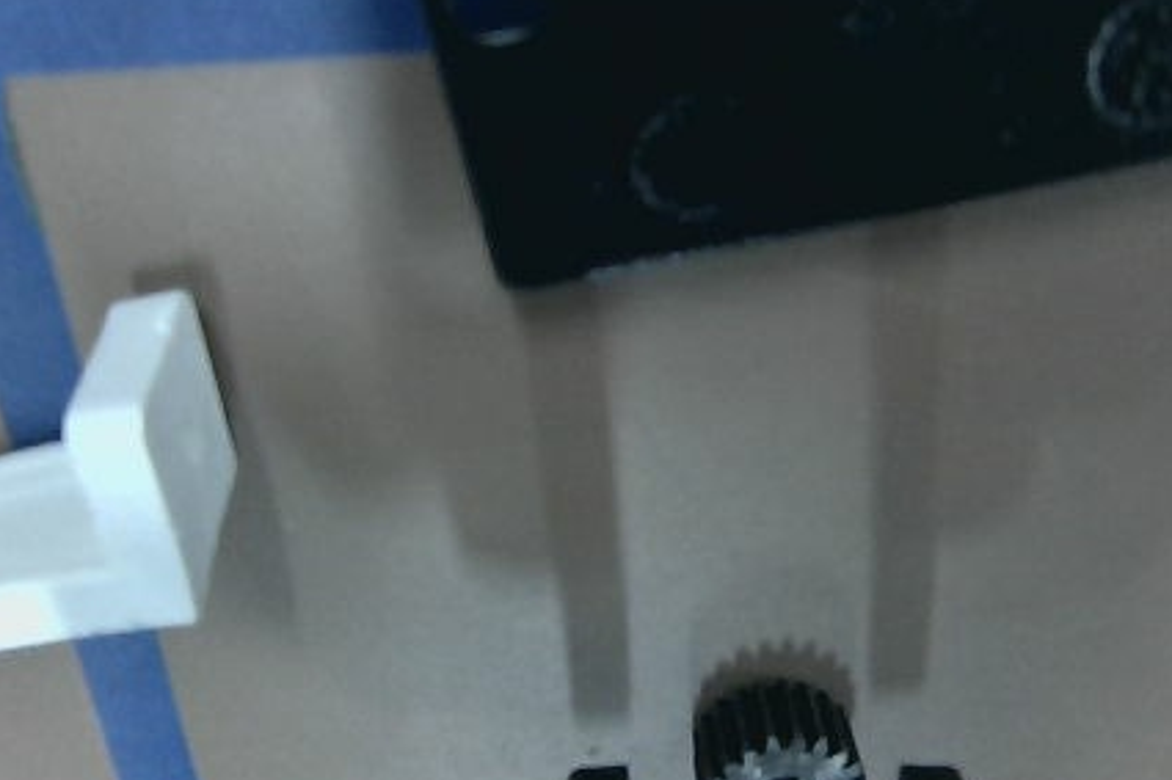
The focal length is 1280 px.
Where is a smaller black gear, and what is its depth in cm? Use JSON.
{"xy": [776, 753], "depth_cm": 15.5}
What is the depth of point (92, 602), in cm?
12.0
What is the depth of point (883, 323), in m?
0.142
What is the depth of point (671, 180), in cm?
12.1
